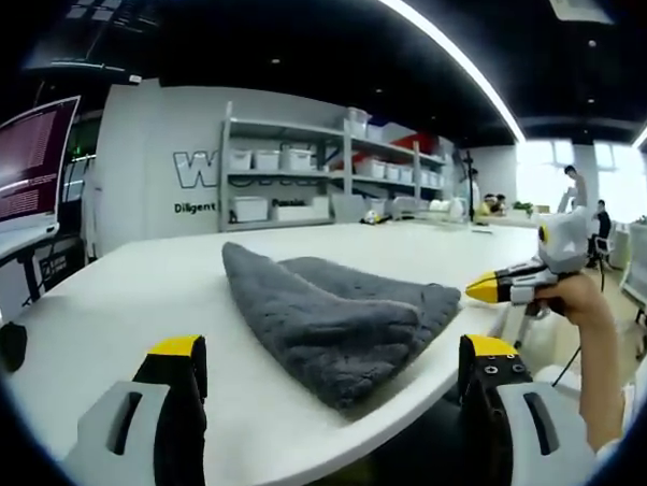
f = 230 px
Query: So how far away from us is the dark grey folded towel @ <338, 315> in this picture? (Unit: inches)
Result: Roughly 7.1 inches from the viewpoint.
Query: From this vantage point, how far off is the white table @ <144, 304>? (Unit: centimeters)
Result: The white table @ <144, 304> sits about 25.5 centimeters away.
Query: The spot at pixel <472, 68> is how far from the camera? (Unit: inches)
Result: It's 64.3 inches away.
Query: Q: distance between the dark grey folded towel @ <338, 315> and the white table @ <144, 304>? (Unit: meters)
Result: Around 0.294 meters, point to point.
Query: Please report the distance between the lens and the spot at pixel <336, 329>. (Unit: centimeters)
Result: Its depth is about 16.1 centimeters.
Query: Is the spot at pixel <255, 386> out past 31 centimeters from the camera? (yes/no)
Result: no
